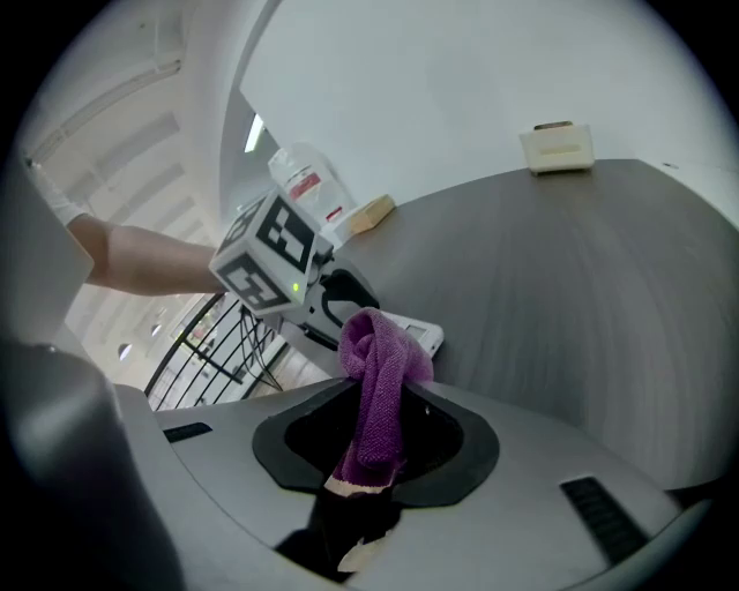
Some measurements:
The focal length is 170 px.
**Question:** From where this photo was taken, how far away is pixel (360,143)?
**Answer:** ~68.0 cm

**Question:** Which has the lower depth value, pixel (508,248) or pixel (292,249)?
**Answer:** pixel (292,249)

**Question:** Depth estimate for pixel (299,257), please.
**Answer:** ~13.1 cm

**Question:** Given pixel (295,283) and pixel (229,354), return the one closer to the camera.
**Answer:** pixel (295,283)

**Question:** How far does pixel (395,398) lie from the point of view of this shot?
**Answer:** ~8.9 cm

